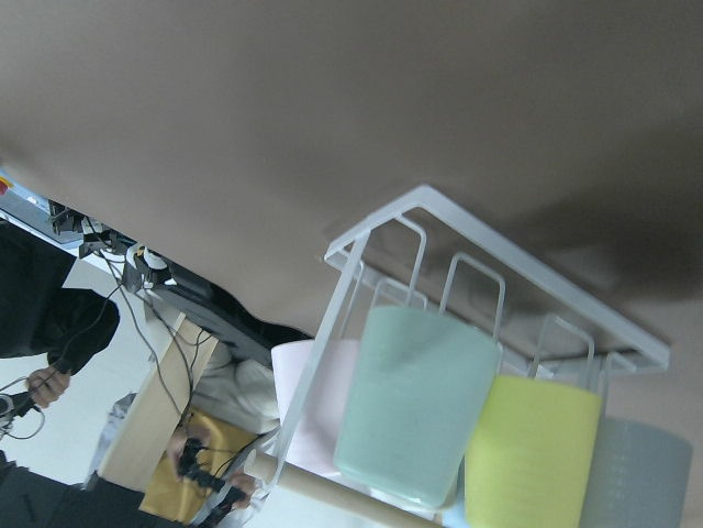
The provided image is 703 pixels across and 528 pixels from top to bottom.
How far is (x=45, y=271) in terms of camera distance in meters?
1.355

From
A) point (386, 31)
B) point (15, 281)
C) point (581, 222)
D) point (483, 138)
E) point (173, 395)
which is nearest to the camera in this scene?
point (386, 31)

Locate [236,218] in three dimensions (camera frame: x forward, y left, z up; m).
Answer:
(0.429, 0.097, 0.041)

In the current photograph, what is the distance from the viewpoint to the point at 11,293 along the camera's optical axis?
50.97 inches

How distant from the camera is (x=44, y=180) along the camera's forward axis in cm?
51.2

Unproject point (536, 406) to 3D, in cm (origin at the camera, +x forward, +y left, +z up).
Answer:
(26.6, -9.6, -7.2)

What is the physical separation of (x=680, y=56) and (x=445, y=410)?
0.560 feet

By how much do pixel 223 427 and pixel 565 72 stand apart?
5.276 ft

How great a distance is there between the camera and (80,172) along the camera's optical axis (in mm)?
460

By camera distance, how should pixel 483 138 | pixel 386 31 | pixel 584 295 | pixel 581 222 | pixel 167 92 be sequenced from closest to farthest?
pixel 386 31 < pixel 483 138 < pixel 581 222 < pixel 167 92 < pixel 584 295

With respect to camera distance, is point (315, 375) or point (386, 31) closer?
point (386, 31)

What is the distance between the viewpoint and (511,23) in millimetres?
191

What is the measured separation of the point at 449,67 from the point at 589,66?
5.5 cm

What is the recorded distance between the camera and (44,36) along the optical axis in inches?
11.83

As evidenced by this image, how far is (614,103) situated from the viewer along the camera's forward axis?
0.673 ft

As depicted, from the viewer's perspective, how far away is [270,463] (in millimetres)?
276

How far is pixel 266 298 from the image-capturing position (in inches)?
22.88

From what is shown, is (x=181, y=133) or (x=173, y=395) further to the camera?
(x=173, y=395)

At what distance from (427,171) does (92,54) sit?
207 mm

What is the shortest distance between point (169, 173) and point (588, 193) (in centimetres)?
30.1

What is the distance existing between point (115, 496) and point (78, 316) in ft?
1.867

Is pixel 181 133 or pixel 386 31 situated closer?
pixel 386 31

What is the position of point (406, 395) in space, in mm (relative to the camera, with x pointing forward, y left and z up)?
(241, -26, -61)
